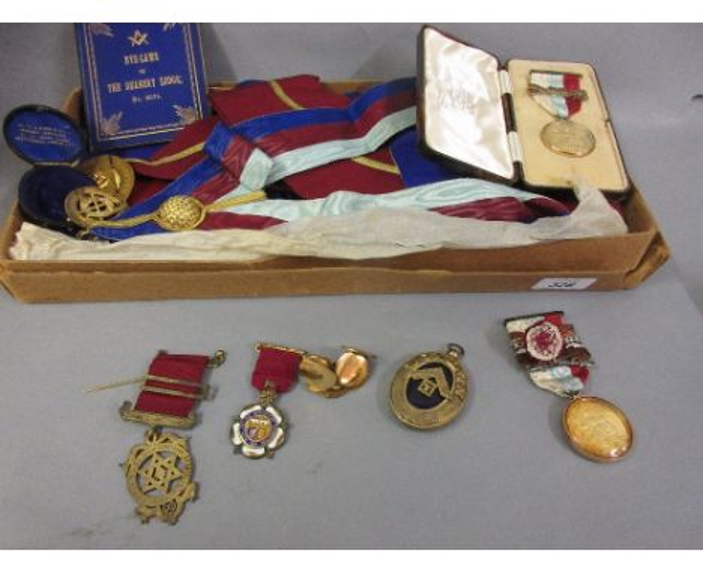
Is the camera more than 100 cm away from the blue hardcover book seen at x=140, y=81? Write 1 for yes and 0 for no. 0
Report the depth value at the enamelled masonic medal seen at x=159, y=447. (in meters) Approximately 0.487 m.
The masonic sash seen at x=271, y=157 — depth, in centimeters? Roughly 56.6 cm from the viewpoint.
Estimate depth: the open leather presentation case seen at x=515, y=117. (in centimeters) Its depth is about 58.4 cm.
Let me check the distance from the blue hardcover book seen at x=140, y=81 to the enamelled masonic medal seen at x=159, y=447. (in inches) 10.6 in or so.
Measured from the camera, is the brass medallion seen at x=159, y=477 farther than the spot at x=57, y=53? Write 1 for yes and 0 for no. 0
